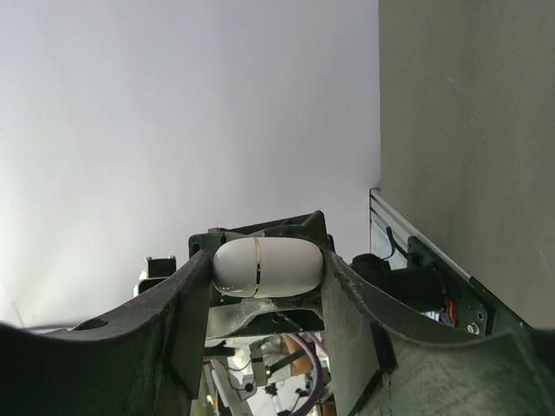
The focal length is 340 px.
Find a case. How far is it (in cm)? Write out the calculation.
Pixel: (267, 268)
Edge pixels: (267, 237), (267, 297)
Apparent size = 297 - 237 = 60 px
Actual size ≈ 2.4 cm
Distance from the camera = focal length * actual size / apparent size = 340 * 2.4 / 60 = 13.6 cm
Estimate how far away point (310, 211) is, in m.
0.738
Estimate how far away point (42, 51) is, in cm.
59.4
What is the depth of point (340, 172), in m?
0.712
